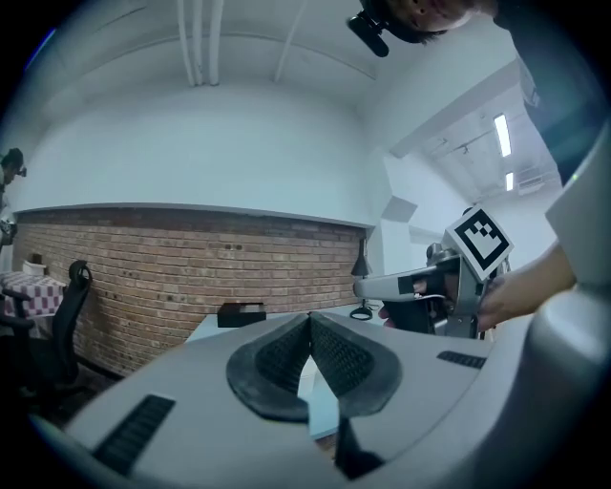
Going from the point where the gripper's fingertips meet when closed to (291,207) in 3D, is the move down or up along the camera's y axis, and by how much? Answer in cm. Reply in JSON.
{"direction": "up", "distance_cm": 27.9}

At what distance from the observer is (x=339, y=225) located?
119.7cm

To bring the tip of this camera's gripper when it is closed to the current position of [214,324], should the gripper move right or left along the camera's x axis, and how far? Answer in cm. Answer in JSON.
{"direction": "left", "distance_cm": 49.7}

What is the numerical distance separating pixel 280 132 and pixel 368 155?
846 mm

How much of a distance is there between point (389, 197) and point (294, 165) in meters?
0.772

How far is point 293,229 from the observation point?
105.2 centimetres

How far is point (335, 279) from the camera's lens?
1108 millimetres

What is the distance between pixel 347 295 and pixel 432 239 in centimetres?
170.7

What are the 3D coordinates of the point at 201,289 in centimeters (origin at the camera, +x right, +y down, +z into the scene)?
(-66.1, 30.1, 77.1)

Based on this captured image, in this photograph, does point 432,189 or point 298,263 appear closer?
point 298,263

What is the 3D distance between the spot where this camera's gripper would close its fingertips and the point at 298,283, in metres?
0.924

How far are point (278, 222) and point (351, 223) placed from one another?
1.878 feet

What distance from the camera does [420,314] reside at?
5.72 inches

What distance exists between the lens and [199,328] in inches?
21.81

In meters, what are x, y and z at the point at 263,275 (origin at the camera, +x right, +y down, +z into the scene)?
(-0.285, 0.223, 0.927)

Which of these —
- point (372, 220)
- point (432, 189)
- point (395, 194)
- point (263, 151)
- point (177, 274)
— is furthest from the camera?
point (432, 189)

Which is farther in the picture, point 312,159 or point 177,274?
point 312,159

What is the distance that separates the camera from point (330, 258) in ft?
3.683

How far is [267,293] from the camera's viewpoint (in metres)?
0.916

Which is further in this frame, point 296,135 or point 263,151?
point 296,135

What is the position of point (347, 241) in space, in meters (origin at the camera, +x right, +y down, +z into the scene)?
(0.341, -0.008, 1.202)

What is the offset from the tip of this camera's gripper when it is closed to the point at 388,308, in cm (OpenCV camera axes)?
(10.1, 3.7, 6.0)

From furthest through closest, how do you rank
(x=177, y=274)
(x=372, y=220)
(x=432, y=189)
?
(x=432, y=189)
(x=372, y=220)
(x=177, y=274)

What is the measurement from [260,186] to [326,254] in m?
0.688

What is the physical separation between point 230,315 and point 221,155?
990 millimetres

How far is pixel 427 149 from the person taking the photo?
6.362 feet

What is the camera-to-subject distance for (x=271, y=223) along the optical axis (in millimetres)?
1001
